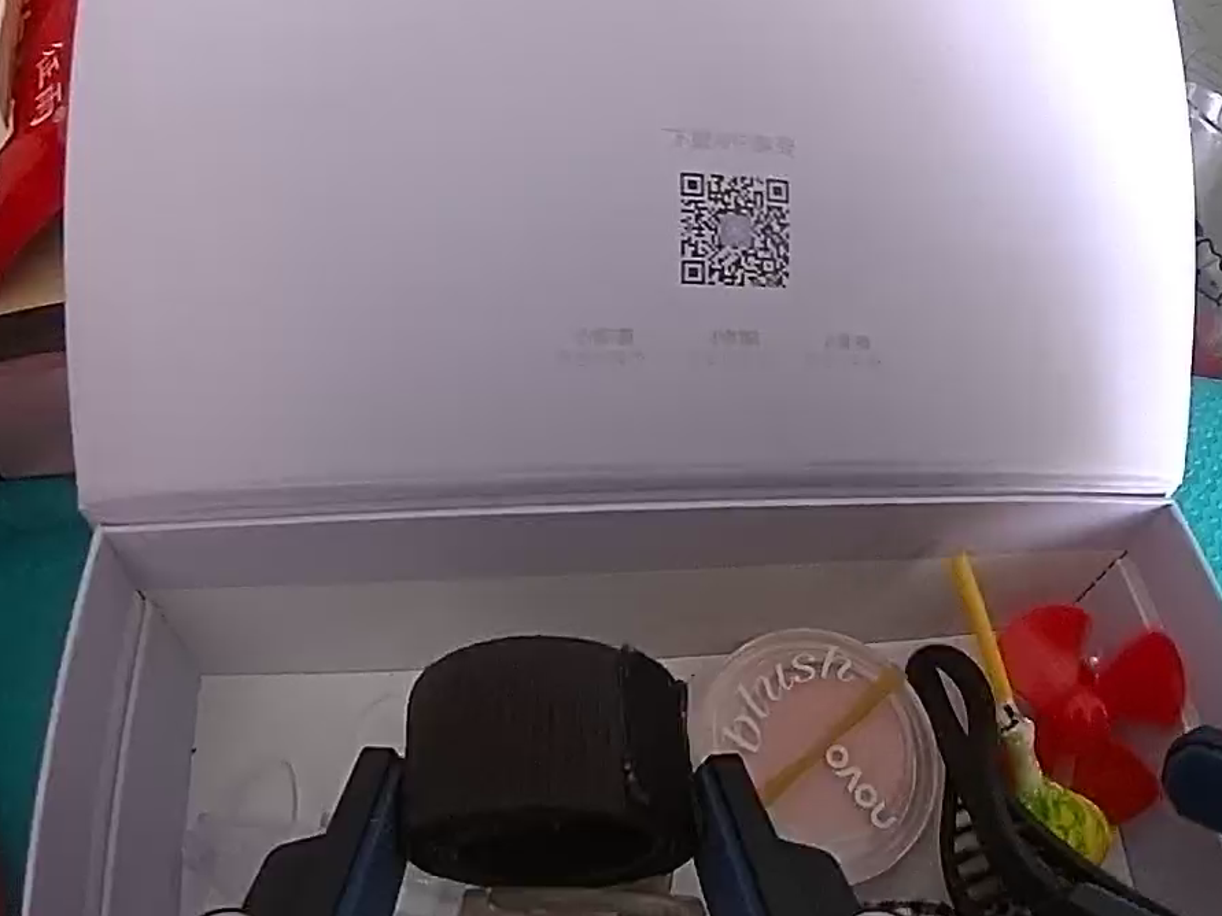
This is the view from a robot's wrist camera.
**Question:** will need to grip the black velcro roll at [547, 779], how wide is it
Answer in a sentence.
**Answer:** The black velcro roll at [547, 779] has a width of 3.7 cm.

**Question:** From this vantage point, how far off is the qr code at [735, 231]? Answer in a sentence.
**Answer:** Looking through the camera, the qr code at [735, 231] is about 12.4 cm away.

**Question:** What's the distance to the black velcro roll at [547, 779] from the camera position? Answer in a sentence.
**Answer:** From the lens, the black velcro roll at [547, 779] is about 9.8 cm away.

